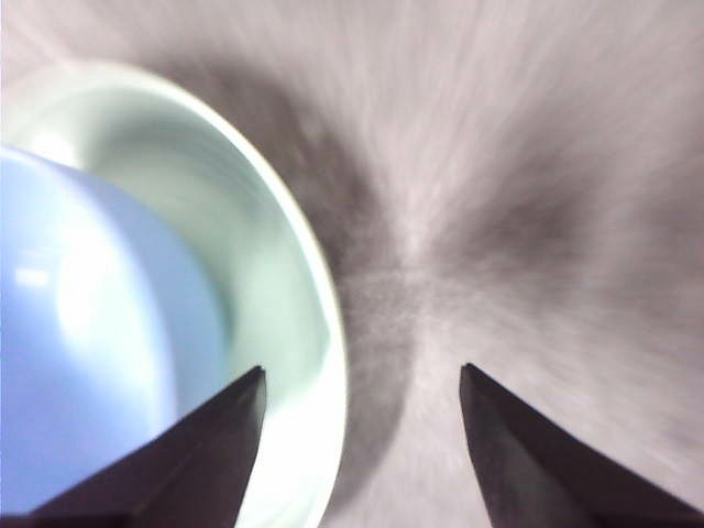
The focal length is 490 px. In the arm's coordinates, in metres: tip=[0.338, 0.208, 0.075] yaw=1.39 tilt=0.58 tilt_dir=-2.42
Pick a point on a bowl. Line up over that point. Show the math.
Bowl: at (76, 353)
Where the gripper would land: (416, 355)
Offset right in the picture ≈ -0.122 m
Offset up in the picture ≈ -0.008 m
Picture right, in the arm's axes = (cos(yaw), sin(yaw)) = (cos(1.39), sin(1.39)) = (0.180, 0.984)
Picture up, in the arm's axes = (-sin(yaw), cos(yaw)) = (-0.984, 0.180)
Move = offset right * picture right + offset up * picture up = -0.122 * (0.180, 0.984) + (-0.008) * (-0.984, 0.180) = (-0.014, -0.121) m
New position = tip + move = (0.338, 0.208) + (-0.014, -0.121) = (0.324, 0.087) m
Length of the move = sqrt((-0.014)^2 + (-0.121)^2) = 0.122 m
Lined up to begin with (within 0.02 m)? 0.122 >= 0.02, so no
